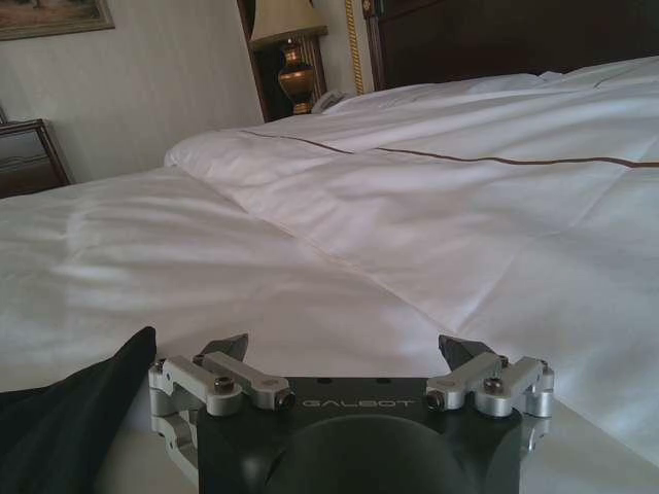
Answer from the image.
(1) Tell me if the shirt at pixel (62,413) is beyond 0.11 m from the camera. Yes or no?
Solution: Yes
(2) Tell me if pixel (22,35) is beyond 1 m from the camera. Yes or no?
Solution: Yes
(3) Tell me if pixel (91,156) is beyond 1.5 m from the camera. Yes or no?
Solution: Yes
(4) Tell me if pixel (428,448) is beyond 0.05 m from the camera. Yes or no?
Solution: Yes
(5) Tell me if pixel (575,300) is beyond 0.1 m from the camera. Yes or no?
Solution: Yes
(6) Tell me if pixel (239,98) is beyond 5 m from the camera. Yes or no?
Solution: No
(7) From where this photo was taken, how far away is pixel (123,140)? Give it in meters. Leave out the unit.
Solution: 3.06
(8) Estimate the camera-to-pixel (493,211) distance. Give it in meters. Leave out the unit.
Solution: 0.31
